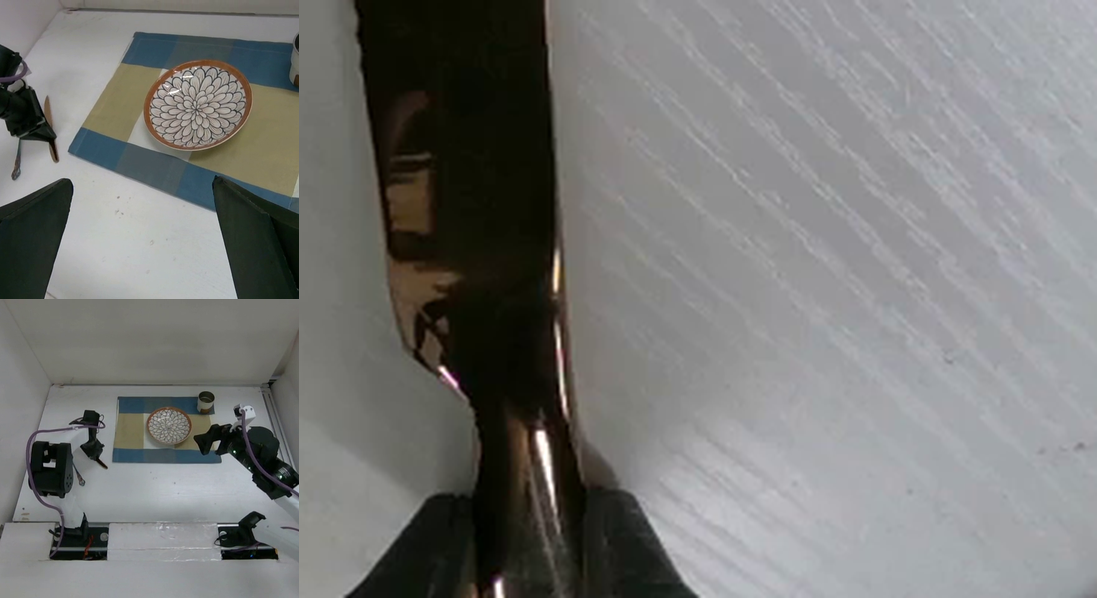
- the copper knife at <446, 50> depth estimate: 11.6 cm
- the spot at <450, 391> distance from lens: 13.7 cm
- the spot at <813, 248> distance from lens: 13.1 cm
